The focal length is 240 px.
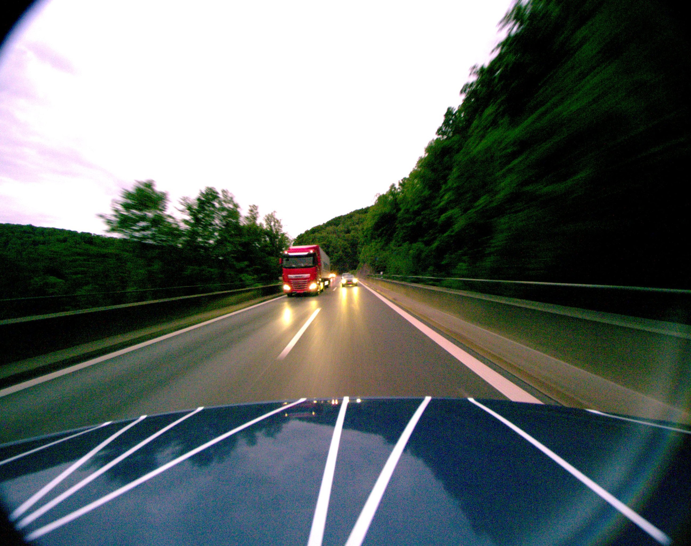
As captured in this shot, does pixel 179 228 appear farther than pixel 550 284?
Yes

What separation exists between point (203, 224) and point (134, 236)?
11533mm

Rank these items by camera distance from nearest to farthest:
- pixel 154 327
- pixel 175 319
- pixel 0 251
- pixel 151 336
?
pixel 151 336
pixel 154 327
pixel 175 319
pixel 0 251

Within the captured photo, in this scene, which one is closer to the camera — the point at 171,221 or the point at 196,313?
the point at 196,313

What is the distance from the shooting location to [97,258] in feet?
133

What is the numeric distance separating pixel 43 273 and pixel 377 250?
5349 centimetres

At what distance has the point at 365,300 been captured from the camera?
14.3m

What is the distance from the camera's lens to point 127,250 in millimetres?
38208

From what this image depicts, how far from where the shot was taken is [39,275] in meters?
36.3

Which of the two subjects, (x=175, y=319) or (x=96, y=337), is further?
(x=175, y=319)

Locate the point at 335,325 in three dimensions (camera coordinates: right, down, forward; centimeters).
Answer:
(-36, 161, 788)

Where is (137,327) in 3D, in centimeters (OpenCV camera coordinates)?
(-583, 144, 676)

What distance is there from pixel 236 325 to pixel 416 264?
24186 millimetres

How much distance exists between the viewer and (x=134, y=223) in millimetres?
36958

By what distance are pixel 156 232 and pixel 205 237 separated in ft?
36.9

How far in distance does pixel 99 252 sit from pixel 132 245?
457 centimetres

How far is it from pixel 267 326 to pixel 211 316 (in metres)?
3.34

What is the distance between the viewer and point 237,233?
49.6 meters

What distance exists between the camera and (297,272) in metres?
17.4

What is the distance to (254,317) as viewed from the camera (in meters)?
9.89

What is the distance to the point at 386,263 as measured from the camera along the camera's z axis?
41.4 metres

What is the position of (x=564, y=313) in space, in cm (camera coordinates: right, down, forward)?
(625, 109, 697)

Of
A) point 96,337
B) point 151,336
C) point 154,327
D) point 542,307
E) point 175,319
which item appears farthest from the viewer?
point 542,307
